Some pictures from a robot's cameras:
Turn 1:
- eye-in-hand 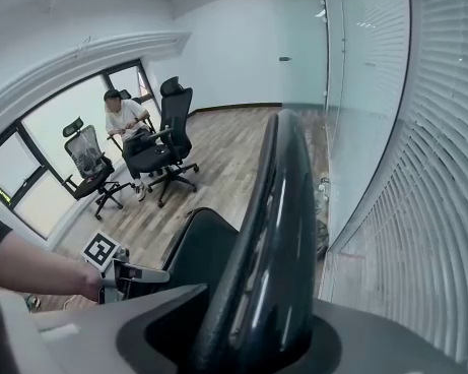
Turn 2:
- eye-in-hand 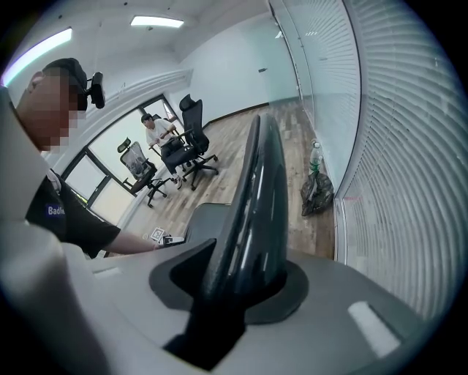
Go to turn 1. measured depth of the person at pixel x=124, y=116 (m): 1.68
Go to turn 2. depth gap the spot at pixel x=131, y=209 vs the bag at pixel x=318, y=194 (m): 1.36
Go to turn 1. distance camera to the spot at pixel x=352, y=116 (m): 0.82
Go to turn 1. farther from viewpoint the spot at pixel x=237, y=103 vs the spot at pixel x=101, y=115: spot at pixel x=237, y=103
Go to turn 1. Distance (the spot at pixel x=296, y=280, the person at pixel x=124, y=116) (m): 2.36
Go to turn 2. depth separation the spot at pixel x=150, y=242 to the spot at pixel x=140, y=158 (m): 1.27
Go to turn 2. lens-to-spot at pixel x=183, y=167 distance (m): 2.11
